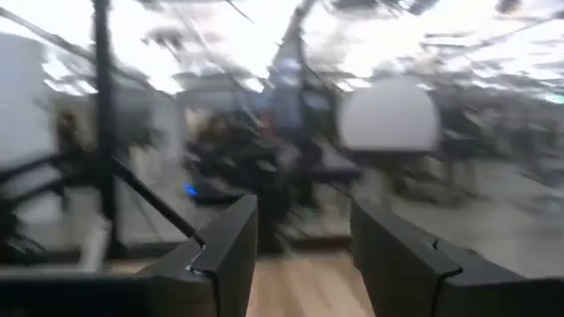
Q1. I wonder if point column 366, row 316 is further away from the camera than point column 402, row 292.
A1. Yep.

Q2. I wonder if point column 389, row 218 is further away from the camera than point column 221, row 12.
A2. Nope.

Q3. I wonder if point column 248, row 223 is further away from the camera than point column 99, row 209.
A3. Nope.

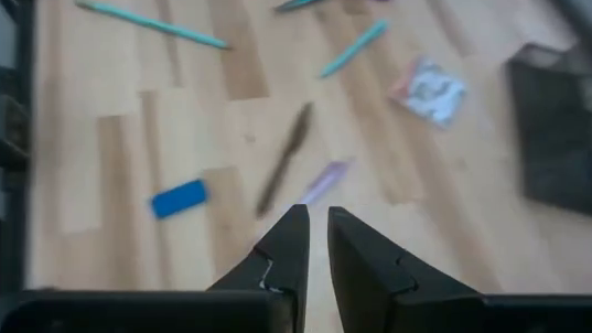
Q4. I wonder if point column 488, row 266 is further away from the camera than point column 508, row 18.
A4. Nope.

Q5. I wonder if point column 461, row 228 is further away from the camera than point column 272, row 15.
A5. Nope.

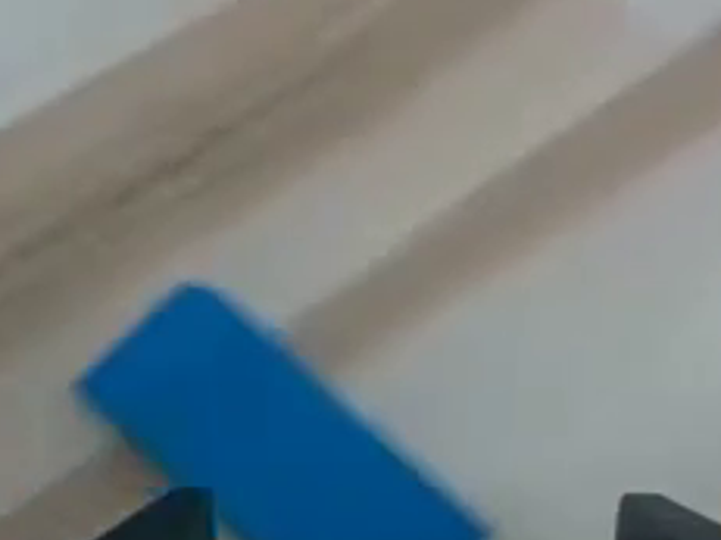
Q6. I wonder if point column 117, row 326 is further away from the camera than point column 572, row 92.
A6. Nope.

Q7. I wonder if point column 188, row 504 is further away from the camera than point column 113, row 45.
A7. Nope.

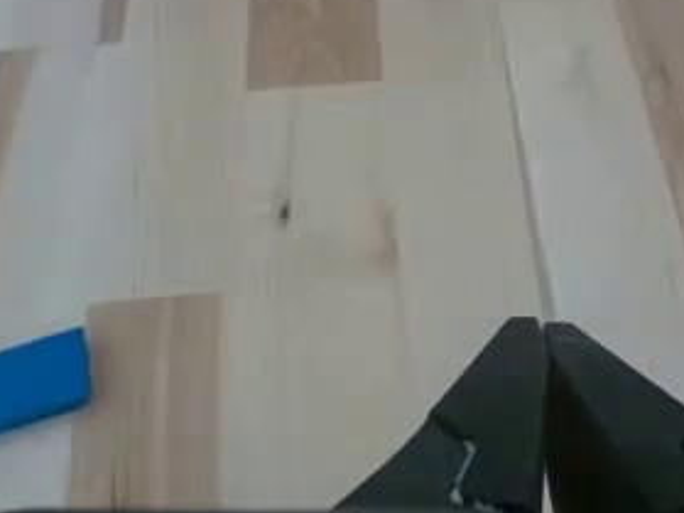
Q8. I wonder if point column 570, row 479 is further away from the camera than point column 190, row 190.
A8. Nope.

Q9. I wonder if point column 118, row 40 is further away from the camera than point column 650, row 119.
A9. Yep.

